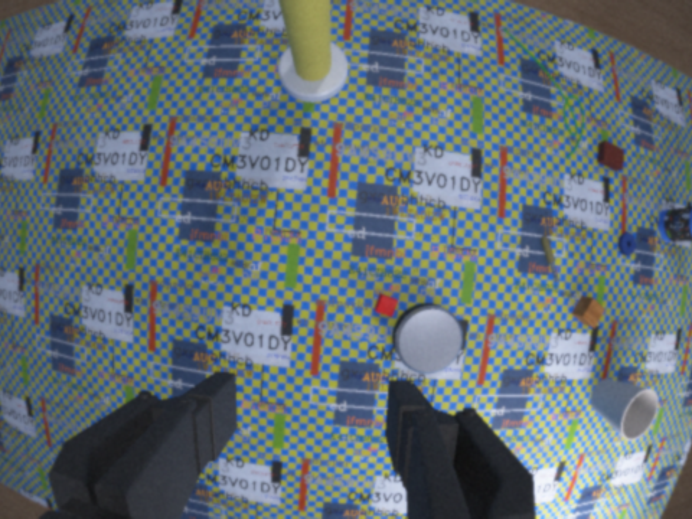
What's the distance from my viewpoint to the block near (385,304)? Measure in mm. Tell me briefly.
Depth: 447 millimetres.
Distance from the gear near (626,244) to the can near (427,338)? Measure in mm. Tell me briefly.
About 353 millimetres apart.
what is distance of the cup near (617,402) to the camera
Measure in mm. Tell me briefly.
About 411 millimetres.
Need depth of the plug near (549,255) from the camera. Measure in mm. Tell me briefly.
Roughly 463 millimetres from the viewpoint.
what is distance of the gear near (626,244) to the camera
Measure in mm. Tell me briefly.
469 millimetres from the camera.
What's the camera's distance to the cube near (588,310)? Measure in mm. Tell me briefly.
Approximately 447 millimetres.
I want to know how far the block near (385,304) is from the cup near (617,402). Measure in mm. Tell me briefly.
Just about 369 millimetres.
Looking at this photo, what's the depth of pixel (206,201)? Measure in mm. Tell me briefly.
About 460 millimetres.
